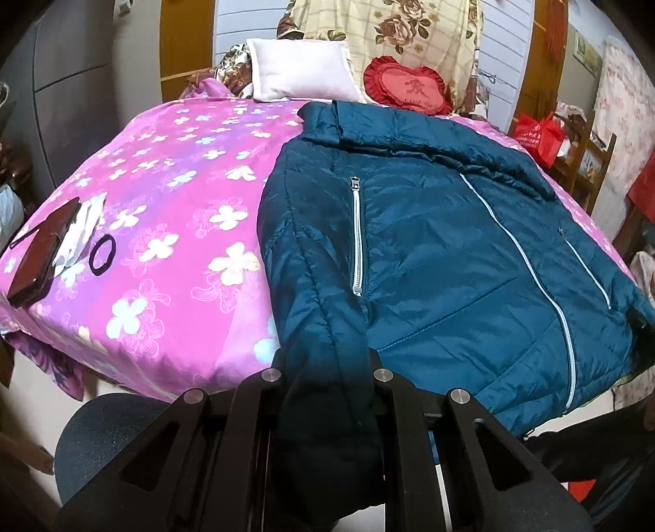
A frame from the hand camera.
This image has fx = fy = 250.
Q: If you stretched a string from the spot at column 437, row 245 straight to the spot at column 391, row 199, how long would it be?
A: Around 74 mm.
Q: Camera-to-spot at column 391, row 199 range?
A: The spot at column 391, row 199 sits about 241 mm away.
Q: When you look at this photo, can you tell me which of the two, the spot at column 244, row 118 or the spot at column 125, row 348, is positioned farther away from the camera that took it?
A: The spot at column 244, row 118, by depth.
Q: Please estimate how far the spot at column 284, row 299 lies from the spot at column 125, row 348.
A: That's roughly 128 mm.
Q: Between the spot at column 204, row 281 and the spot at column 380, row 75, which is nearer the lens?
A: The spot at column 204, row 281.
Q: From where the camera is, is the spot at column 284, row 299 the more distant one compared to the spot at column 437, row 245? Return a boolean.
A: False
